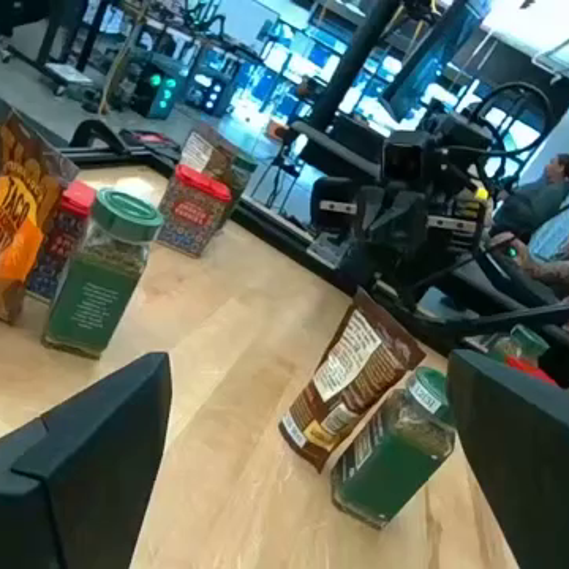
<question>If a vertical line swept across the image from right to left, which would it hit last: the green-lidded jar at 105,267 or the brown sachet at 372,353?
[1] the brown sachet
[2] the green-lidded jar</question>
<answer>2</answer>
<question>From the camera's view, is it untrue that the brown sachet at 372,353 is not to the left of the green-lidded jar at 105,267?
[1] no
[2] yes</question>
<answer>1</answer>
